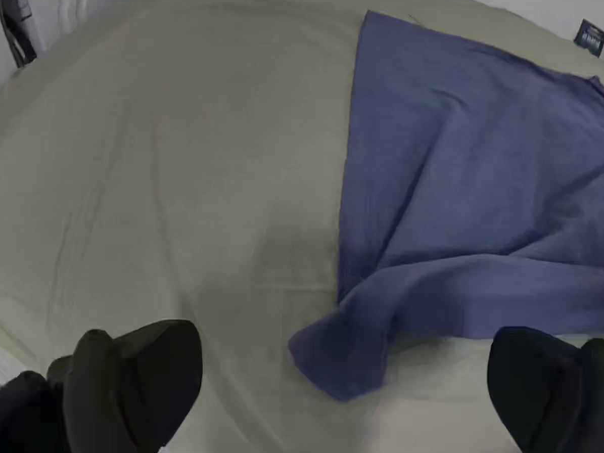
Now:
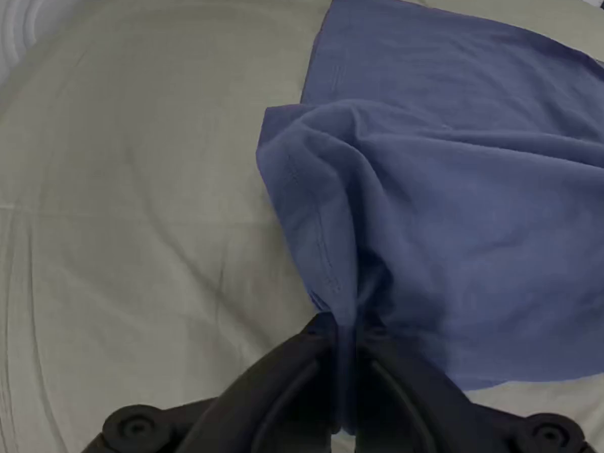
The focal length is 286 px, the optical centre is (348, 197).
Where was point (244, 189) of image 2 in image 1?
[329, 92]
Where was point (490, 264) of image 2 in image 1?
[456, 132]
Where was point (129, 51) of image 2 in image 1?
[219, 25]
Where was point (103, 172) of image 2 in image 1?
[226, 79]
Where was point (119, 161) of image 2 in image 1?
[238, 75]
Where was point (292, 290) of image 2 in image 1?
[359, 129]
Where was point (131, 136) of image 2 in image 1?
[244, 65]
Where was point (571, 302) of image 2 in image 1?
[507, 160]
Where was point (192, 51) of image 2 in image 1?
[275, 31]
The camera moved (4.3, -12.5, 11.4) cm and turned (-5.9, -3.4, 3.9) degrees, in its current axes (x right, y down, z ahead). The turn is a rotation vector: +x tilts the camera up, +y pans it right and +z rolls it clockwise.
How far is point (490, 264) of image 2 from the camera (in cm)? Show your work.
Match in image 1: (456, 132)
Lens distortion: too large to triangulate
Depth: about 12.4 cm
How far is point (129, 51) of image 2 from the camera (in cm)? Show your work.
Match in image 1: (219, 25)
Lens distortion: too large to triangulate
Depth: about 22.4 cm
